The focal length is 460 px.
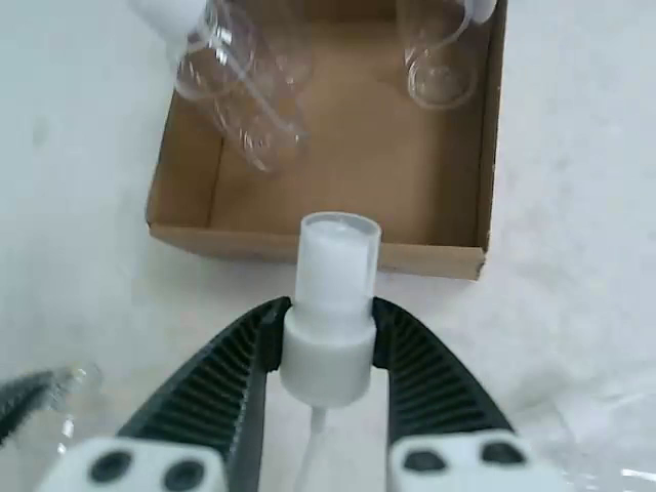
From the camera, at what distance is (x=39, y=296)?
26.9cm

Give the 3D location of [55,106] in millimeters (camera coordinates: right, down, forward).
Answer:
(-179, -90, 296)

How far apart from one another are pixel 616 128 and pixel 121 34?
30.0 centimetres

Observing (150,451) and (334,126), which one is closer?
(150,451)

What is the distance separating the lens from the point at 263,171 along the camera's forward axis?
10.38 inches

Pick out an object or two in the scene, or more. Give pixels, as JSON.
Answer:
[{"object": "thin tube", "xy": [313, 440]}]

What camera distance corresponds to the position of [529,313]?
8.91 inches

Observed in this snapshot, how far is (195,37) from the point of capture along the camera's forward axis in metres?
0.169

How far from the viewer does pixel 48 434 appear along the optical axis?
24.2cm

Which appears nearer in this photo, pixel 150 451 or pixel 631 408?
pixel 150 451

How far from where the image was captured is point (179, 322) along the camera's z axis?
253 mm

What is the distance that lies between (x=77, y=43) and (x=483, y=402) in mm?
335

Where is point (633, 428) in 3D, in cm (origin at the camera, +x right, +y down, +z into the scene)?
(13.4, 8.2, 20.7)

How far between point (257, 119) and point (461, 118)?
11.1cm

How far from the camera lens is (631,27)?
0.820ft

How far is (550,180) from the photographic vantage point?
23.8cm

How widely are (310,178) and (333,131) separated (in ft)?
0.101

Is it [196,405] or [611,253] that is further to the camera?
[611,253]
